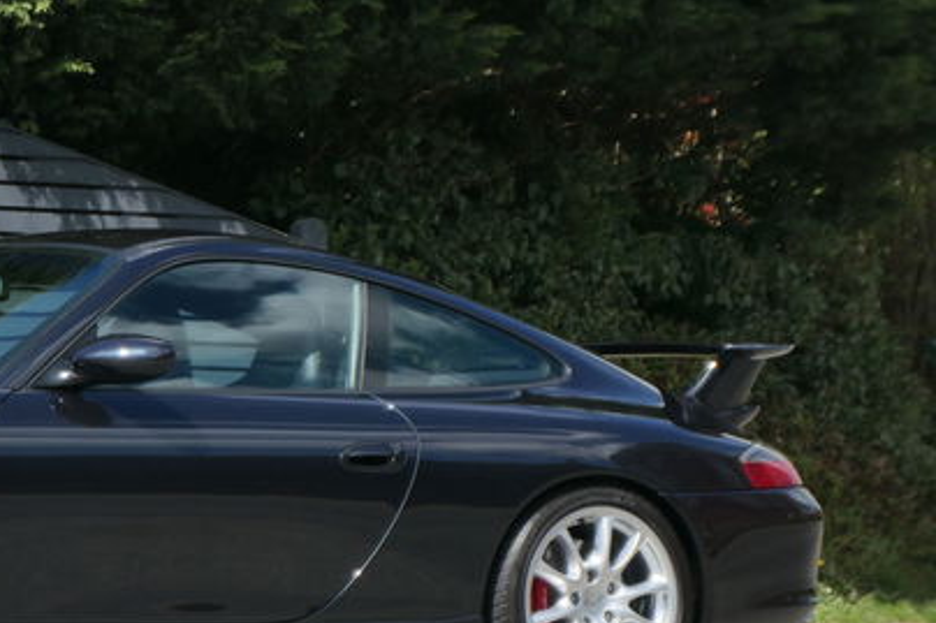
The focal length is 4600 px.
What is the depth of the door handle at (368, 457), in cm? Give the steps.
Endpoints: (339, 457), (406, 457)
Actual size ~ 16.9 cm
Apparent size = 406 - 339 = 67 px
Distance = focal length * actual size / apparent size = 4600 * 16.9 / 67 = 1160.3 cm
